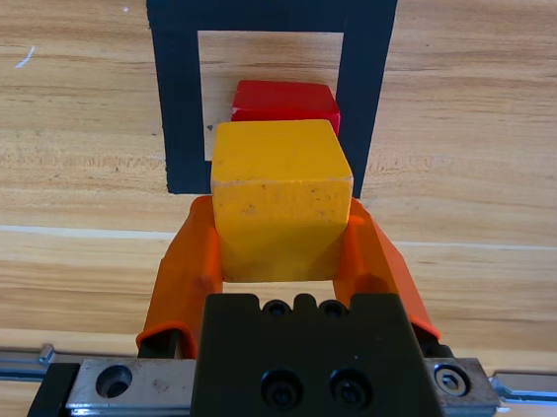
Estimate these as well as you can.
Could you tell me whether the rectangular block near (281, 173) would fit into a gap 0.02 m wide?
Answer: no
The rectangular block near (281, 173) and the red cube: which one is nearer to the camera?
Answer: the rectangular block
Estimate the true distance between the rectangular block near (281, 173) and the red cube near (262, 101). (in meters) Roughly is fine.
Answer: roughly 0.05 m
